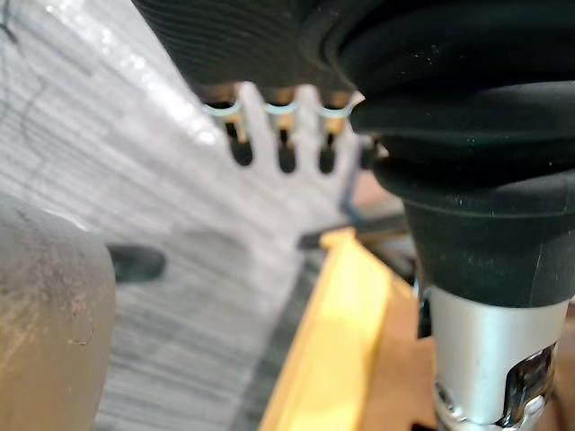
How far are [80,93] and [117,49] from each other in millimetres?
122

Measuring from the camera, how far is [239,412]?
54.9cm

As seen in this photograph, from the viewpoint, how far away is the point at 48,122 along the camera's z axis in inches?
17.77

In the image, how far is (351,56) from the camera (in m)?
0.066

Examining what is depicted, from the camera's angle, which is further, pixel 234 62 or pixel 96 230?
pixel 96 230

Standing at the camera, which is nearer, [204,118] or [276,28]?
[276,28]

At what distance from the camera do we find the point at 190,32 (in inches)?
3.25

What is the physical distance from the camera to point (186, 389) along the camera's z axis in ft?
1.667

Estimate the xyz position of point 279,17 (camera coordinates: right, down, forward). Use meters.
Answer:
(-0.004, -0.057, 0.075)

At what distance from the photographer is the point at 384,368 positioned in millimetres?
474

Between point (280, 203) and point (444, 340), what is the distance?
23.50 inches

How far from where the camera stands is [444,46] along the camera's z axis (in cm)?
5.2

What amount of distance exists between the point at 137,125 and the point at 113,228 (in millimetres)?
206

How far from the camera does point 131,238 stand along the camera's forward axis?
49.4cm

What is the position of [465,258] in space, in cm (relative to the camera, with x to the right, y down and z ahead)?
(4.3, 0.9, 6.9)

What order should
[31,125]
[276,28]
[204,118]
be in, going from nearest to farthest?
[276,28]
[31,125]
[204,118]

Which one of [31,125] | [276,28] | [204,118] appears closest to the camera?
[276,28]

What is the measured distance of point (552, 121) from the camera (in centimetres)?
4.7

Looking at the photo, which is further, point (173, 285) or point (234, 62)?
point (173, 285)

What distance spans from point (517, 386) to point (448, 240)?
7.8cm

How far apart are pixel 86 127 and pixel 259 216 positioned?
0.362 meters

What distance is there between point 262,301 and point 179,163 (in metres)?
0.347

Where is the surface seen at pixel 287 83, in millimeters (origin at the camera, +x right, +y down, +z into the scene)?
(-3, -54, 103)
